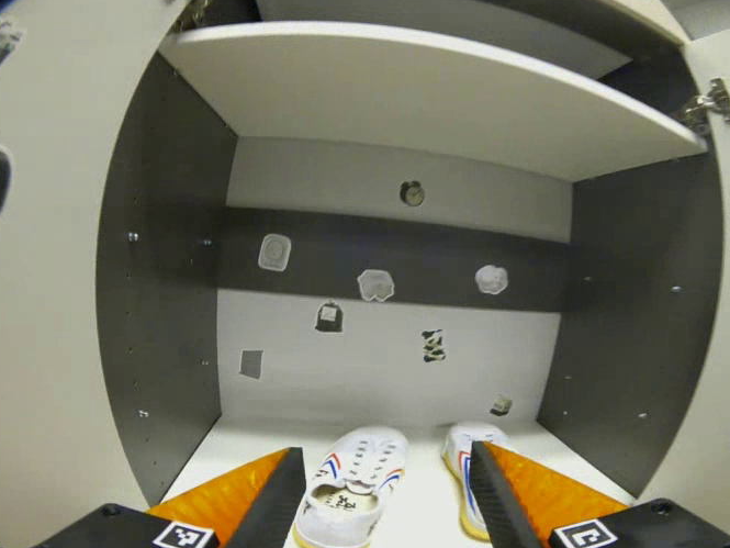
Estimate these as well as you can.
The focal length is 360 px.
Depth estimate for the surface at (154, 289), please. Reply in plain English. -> The surface at (154, 289) sits about 27.4 centimetres away.
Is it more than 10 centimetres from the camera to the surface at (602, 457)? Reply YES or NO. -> YES
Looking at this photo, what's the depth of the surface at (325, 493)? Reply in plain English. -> It's about 25.0 centimetres away.
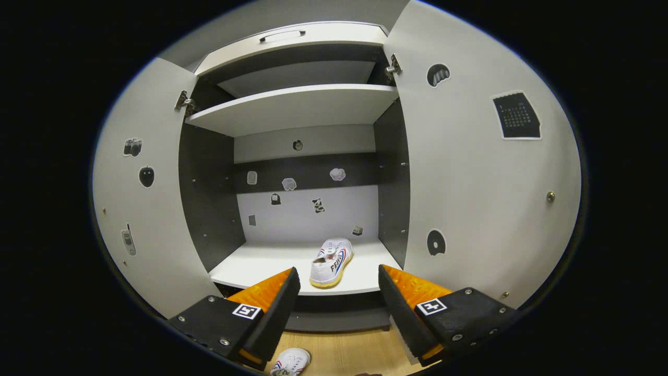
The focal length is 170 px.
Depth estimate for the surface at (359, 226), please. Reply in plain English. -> The surface at (359, 226) sits about 58.1 centimetres away.
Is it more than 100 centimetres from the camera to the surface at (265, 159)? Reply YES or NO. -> NO
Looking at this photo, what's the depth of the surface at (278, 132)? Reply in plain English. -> It's about 51.2 centimetres away.
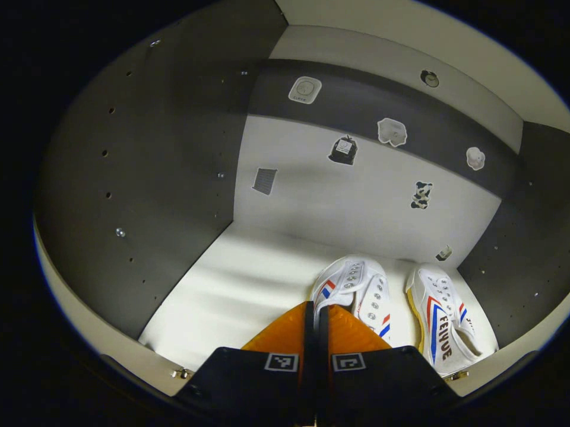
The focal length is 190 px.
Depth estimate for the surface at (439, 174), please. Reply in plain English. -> The surface at (439, 174) sits about 22.0 centimetres away.
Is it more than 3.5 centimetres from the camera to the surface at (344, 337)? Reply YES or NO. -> YES
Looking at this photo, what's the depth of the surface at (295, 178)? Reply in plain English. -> It's about 28.1 centimetres away.
